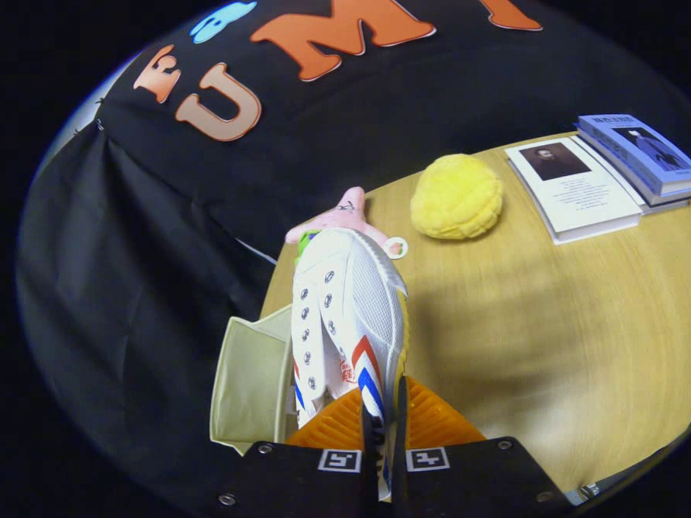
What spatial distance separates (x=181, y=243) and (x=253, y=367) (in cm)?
80.4

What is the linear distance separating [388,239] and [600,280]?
44.1 cm

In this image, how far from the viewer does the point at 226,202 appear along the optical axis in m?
1.008

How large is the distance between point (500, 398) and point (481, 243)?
11.64 inches

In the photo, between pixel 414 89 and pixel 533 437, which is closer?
pixel 533 437

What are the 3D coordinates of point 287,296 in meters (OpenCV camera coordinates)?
(-0.176, 0.125, 0.741)

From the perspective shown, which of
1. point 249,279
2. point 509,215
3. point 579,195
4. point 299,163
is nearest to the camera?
point 579,195

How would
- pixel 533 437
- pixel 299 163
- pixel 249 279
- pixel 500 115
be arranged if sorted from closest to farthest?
pixel 533 437, pixel 500 115, pixel 299 163, pixel 249 279

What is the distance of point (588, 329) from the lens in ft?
0.665

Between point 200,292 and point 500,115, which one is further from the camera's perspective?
point 200,292

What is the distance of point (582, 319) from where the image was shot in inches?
8.54

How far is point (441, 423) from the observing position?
8.1 cm

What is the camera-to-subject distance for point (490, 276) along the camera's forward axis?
0.362m

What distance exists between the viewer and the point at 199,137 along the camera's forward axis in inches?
29.10

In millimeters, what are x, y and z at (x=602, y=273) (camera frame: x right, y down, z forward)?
(357, 14, 221)

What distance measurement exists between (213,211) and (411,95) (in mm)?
950

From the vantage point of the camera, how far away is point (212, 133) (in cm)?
72.5

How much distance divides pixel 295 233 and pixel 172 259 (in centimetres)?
66.3

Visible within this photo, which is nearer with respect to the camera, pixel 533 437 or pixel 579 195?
pixel 533 437

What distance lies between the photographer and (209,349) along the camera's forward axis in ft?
2.919

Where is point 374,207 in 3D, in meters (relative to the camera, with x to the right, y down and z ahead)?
(0.079, -0.172, 0.719)

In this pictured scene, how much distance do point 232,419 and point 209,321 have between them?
2.295 feet

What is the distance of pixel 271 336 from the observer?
47.4 cm
